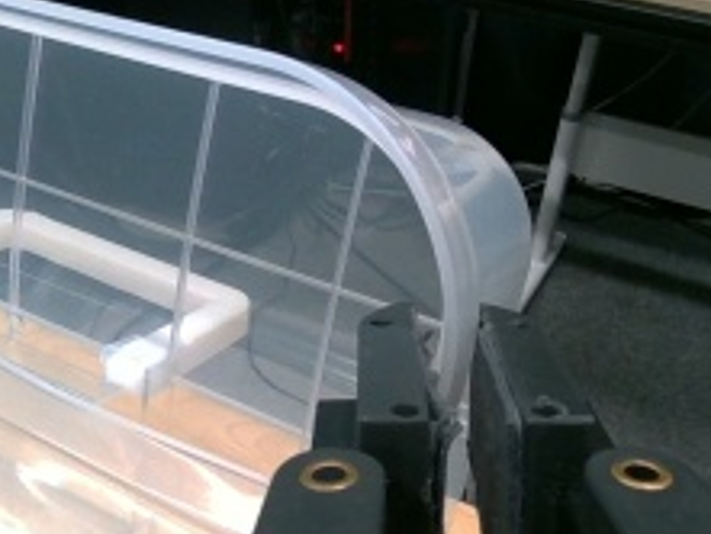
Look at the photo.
Q: Report the depth value at pixel (x=587, y=445).
A) 36.0 cm B) 16.8 cm C) 77.2 cm D) 7.8 cm
A: D) 7.8 cm
Q: Report the depth value at pixel (x=603, y=27).
A) 84.7 cm B) 39.7 cm C) 18.6 cm
A: A) 84.7 cm
Q: Report the depth value at pixel (x=571, y=432).
A) 17.1 cm B) 7.8 cm
A: B) 7.8 cm
